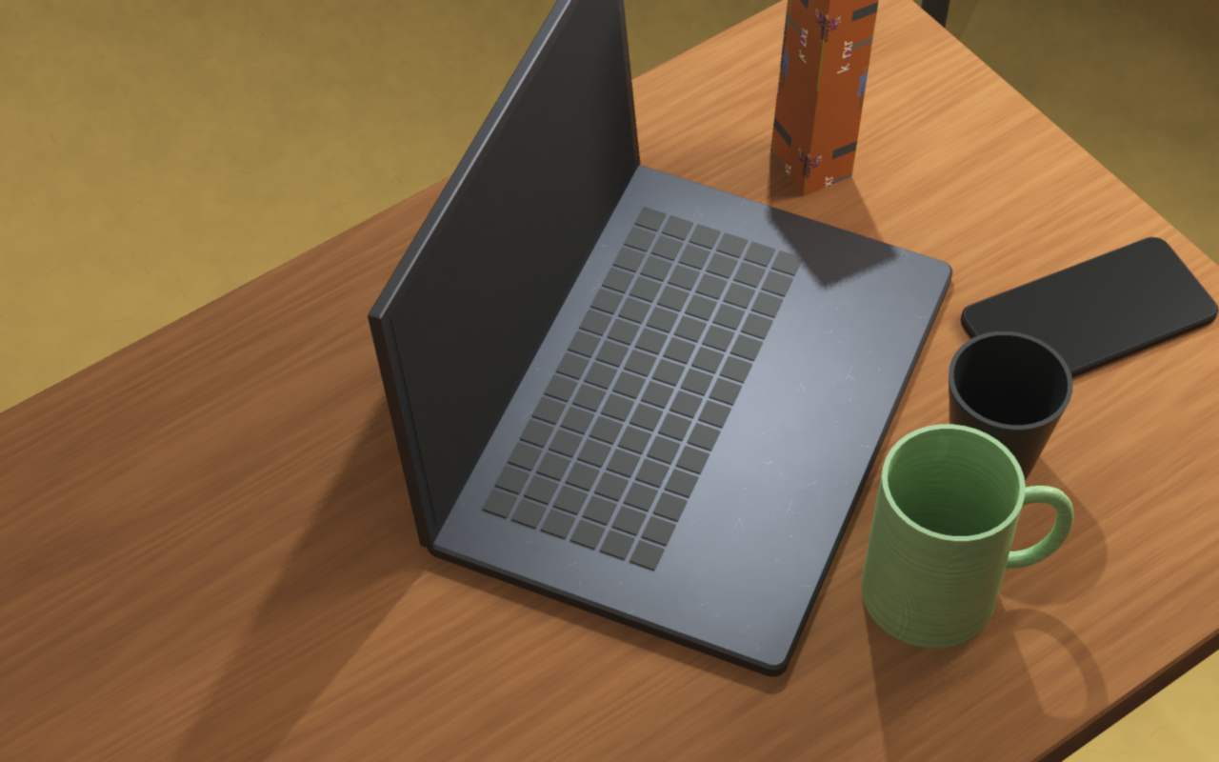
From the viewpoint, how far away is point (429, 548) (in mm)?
1541

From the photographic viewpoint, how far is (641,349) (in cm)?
163.5

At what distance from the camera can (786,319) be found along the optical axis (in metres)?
1.653

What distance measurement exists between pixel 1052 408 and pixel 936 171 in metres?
0.246

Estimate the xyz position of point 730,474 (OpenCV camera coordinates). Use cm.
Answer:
(7.4, 5.7, 157.7)

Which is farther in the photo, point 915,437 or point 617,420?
point 617,420

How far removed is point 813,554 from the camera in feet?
5.062

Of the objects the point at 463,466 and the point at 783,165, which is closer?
the point at 463,466

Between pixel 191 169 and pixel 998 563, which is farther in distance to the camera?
pixel 191 169

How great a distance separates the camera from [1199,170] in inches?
105.79

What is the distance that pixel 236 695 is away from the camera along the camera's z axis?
148.7 centimetres

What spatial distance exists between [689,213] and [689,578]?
0.938 feet

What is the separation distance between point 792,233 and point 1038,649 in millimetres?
335

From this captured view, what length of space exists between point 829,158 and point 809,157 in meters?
0.018

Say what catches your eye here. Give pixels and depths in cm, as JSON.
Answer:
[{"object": "mug", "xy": [950, 499], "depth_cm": 153.2}, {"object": "laptop", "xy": [639, 367], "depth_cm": 162.5}]

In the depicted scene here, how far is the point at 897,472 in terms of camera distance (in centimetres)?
149.4

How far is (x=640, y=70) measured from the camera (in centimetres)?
275.3

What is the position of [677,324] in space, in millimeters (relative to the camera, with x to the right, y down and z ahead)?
(43, -36, 1648)
